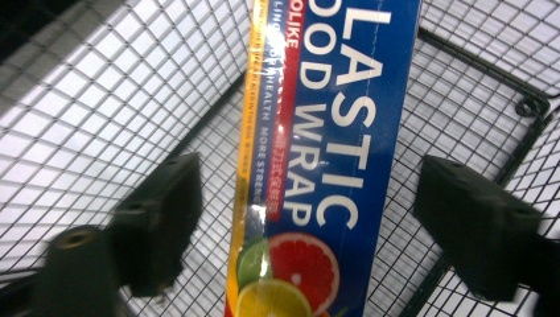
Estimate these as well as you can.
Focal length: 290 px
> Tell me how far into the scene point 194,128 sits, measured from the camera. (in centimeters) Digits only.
23.6
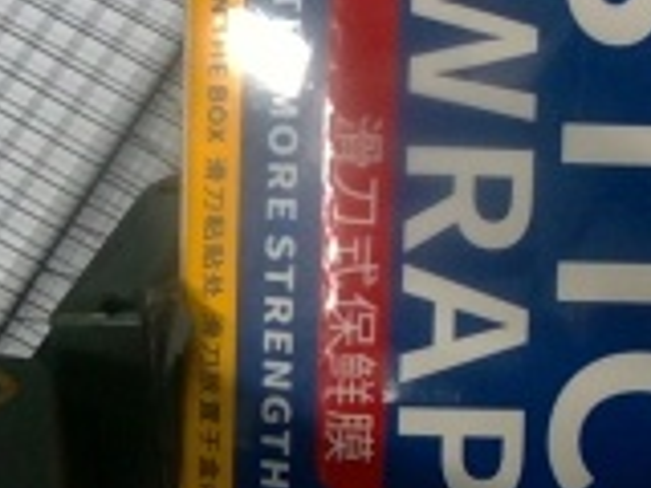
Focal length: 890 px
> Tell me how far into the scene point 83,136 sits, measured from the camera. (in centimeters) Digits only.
31.3
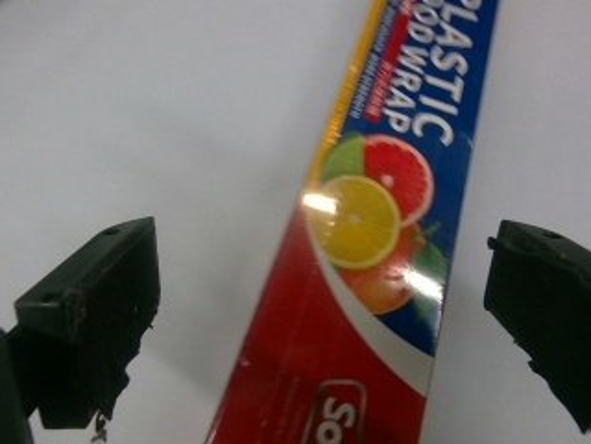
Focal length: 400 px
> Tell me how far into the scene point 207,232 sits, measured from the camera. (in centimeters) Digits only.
18.0
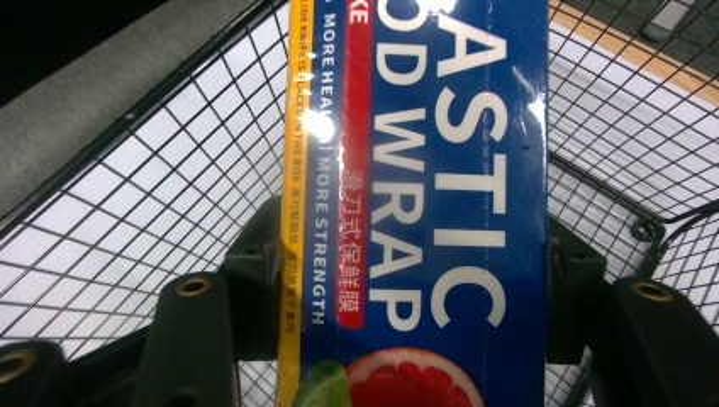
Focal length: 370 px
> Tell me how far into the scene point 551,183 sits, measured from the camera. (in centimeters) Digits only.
26.2
